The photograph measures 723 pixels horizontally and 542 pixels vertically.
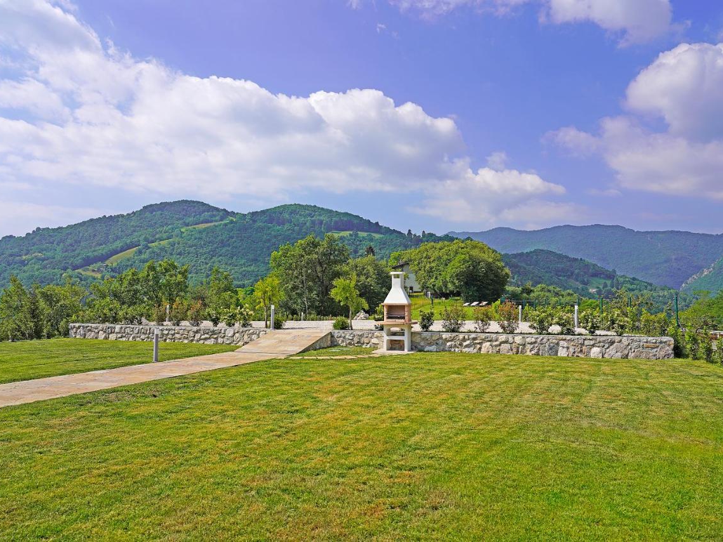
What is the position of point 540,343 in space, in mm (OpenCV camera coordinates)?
(5492, 2221, 13752)

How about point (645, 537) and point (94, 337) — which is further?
point (94, 337)

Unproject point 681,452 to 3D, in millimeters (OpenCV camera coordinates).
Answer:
(3565, 2023, 5007)

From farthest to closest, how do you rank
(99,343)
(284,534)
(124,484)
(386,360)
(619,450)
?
(99,343)
(386,360)
(619,450)
(124,484)
(284,534)

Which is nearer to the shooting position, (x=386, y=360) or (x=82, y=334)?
(x=386, y=360)

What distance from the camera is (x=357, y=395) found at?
772cm

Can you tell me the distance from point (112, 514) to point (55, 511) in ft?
1.45

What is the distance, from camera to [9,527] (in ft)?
10.4

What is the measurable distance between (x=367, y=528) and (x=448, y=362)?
878 centimetres

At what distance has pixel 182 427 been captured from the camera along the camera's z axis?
5.60 meters

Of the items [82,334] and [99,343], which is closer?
[99,343]

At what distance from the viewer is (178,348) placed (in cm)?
1483

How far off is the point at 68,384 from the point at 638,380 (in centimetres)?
1109

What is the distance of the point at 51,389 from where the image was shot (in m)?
7.51

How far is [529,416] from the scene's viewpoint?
21.2ft

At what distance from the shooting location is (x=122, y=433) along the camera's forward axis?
17.3ft

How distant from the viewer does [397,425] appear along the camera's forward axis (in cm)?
590

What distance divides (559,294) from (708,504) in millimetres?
71470

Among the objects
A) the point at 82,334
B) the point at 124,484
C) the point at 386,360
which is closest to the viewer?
the point at 124,484

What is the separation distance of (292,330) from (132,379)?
8.44m

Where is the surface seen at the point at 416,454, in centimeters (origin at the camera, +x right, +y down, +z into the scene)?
(59, 198, 480)

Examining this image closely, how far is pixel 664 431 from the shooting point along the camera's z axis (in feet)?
19.0

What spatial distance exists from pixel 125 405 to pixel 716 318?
73.3 ft
